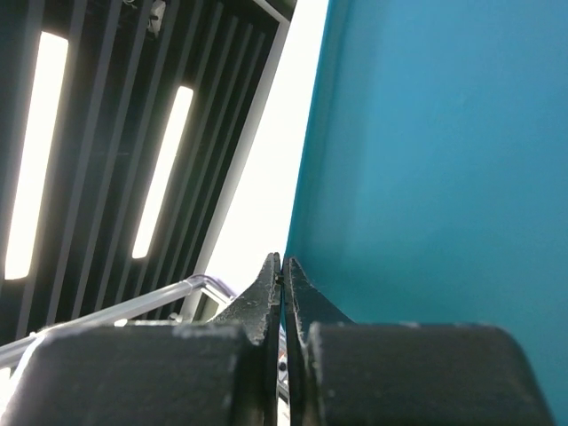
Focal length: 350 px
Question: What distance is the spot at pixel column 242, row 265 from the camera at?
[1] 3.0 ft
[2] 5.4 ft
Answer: [1]

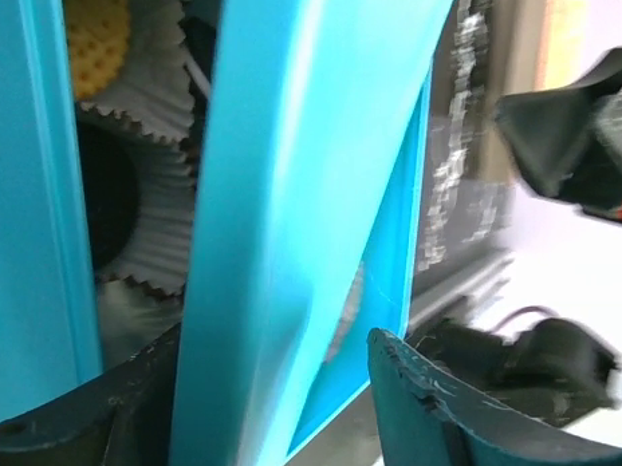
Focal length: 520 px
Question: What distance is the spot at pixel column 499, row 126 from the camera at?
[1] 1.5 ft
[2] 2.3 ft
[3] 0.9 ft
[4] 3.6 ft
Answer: [3]

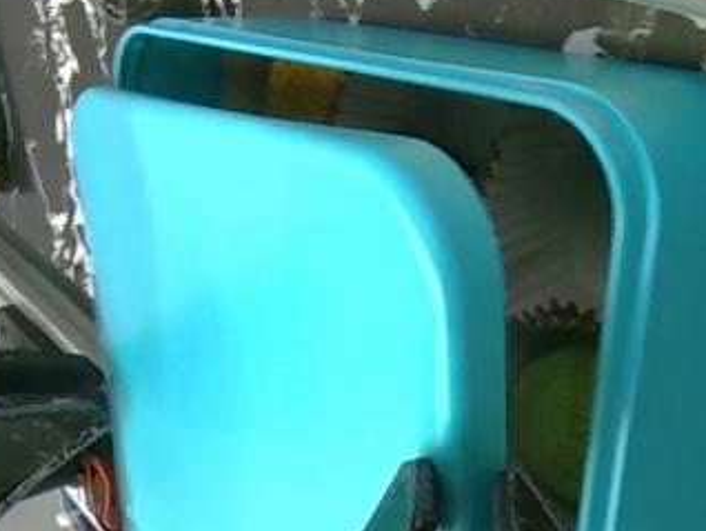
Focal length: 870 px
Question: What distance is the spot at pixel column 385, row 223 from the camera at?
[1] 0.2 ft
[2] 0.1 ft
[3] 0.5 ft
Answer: [3]

